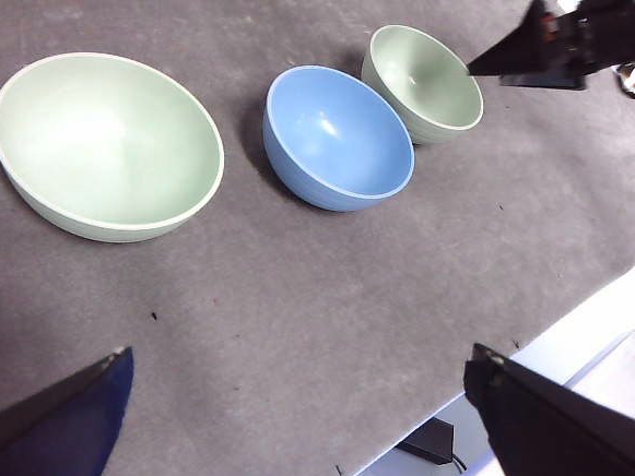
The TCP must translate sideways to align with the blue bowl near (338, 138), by 3.4 cm right.
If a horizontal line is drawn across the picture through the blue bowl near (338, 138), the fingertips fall below it.
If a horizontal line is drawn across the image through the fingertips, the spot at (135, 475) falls below it.
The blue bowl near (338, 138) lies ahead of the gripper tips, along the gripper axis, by 36.5 cm.
